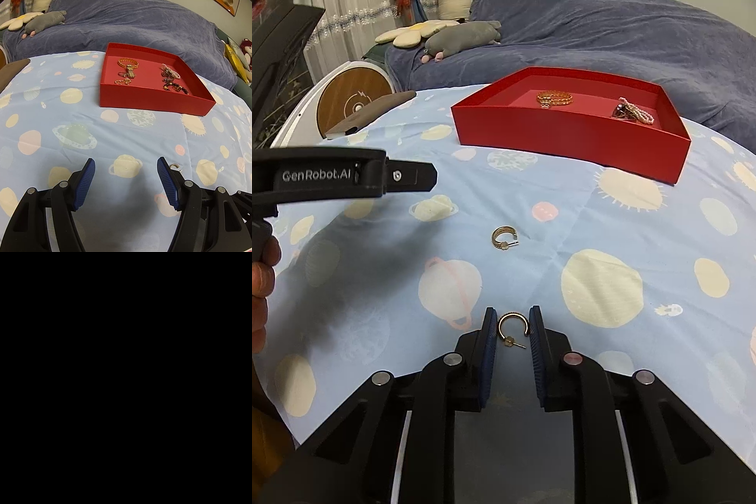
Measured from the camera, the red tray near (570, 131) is 7.5 inches away.
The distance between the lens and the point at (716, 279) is 4.7 inches.
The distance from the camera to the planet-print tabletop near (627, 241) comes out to 5.9 inches.
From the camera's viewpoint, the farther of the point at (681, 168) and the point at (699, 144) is the point at (699, 144).
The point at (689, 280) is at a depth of 4.9 inches.
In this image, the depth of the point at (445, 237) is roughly 6.7 inches.
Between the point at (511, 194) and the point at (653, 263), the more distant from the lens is the point at (511, 194).
